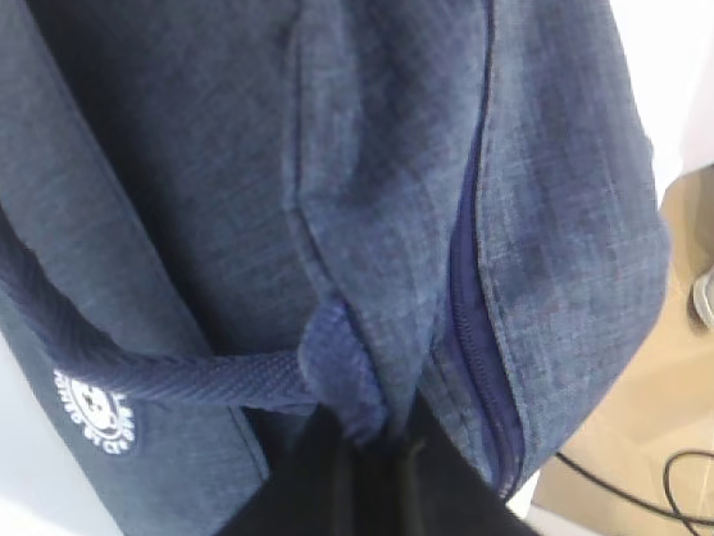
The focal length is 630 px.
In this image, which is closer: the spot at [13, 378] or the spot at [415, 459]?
the spot at [415, 459]

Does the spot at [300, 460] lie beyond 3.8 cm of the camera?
yep

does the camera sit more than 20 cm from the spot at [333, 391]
nope

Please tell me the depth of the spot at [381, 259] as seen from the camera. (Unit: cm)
9.5 cm

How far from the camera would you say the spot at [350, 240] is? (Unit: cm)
9.5 cm

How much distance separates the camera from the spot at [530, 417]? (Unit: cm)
11.8 cm

